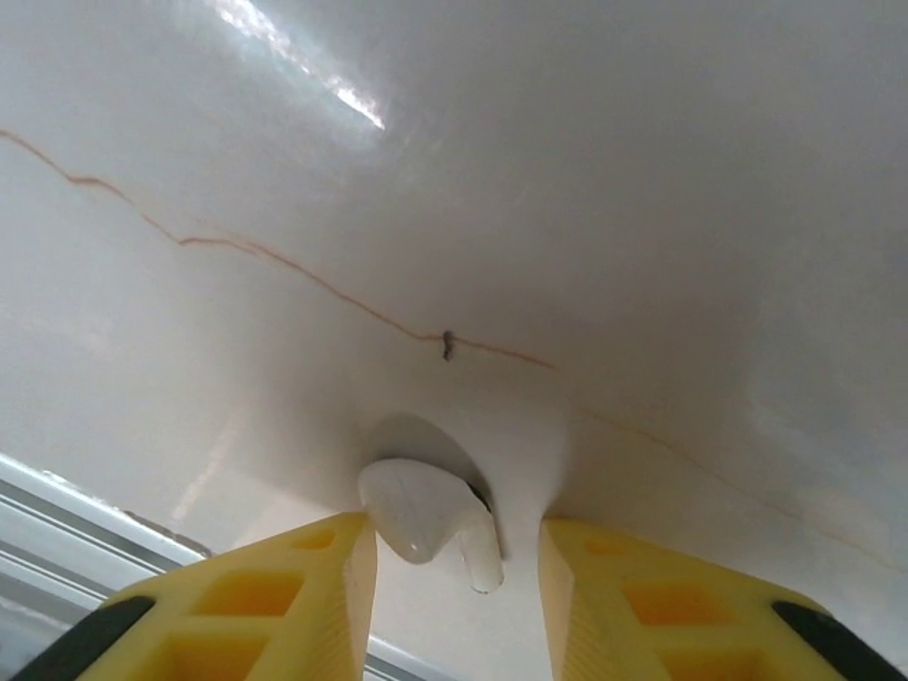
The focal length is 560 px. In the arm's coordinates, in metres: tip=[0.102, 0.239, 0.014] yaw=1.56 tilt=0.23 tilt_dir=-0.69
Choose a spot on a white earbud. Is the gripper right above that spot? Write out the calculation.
White earbud: at (426, 528)
Spot straight below the gripper: (459, 540)
Offset right in the picture ≈ -0.004 m
Offset up in the picture ≈ 0.013 m
Picture right, in the arm's axes = (cos(yaw), sin(yaw)) = (cos(1.56), sin(1.56)) = (0.011, 1.000)
Picture up, in the arm's axes = (-sin(yaw), cos(yaw)) = (-1.000, 0.011)
Move = offset right · picture right + offset up · picture up = -0.004 · (0.011, 1.000) + 0.013 · (-1.000, 0.011) = (-0.013, -0.004) m
Goal = tip + move = (0.102, 0.239) + (-0.013, -0.004) = (0.089, 0.235) m
Length of the move = √((-0.013)² + (-0.004)²) = 0.014 m
Lined up (within 0.02 m)? 0.014 < 0.02, so yes
